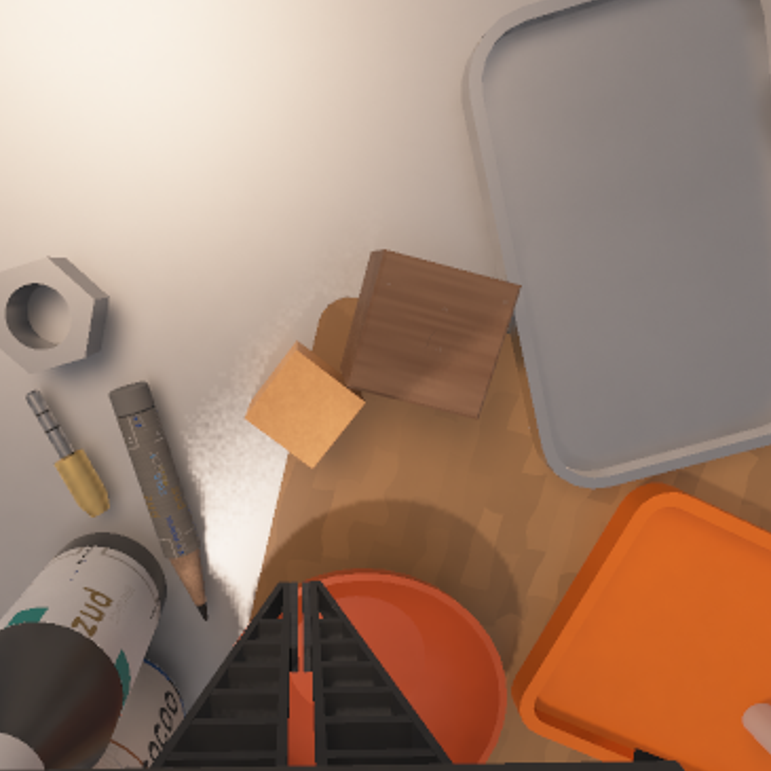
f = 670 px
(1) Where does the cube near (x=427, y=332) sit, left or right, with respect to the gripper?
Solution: Confirmed: right.
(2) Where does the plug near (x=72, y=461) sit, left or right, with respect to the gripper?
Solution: Confirmed: left.
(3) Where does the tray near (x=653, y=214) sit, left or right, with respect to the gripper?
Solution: Confirmed: right.
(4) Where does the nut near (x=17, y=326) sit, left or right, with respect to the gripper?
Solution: Confirmed: left.
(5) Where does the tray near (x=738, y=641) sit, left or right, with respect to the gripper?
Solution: Confirmed: right.
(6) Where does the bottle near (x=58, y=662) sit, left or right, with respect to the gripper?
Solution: Confirmed: left.
